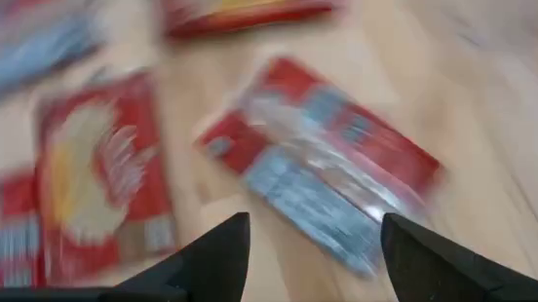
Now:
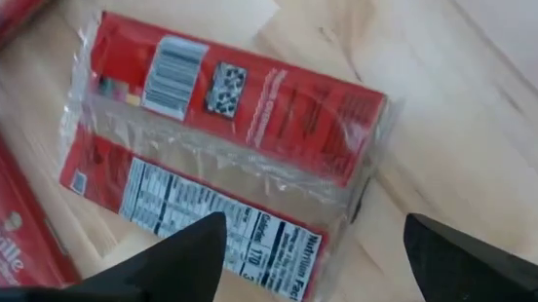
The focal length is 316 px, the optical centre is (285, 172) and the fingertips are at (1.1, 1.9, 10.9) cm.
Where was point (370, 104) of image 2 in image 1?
[432, 165]
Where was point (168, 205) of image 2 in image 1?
[282, 182]
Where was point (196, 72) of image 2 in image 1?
[339, 110]
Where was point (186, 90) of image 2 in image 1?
[329, 117]
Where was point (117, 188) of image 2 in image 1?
[245, 160]
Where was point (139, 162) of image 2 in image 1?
[274, 149]
